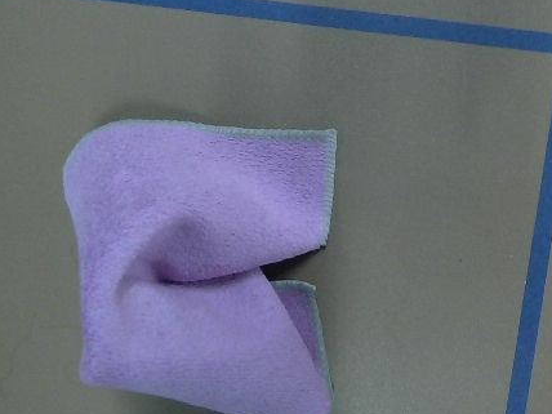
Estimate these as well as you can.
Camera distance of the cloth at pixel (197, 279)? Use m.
About 0.287 meters.
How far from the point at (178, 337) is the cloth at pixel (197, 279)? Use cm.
4.8 centimeters
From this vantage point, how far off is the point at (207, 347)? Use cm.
24.9 centimeters, roughly.
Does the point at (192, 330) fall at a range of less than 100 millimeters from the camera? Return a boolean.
false
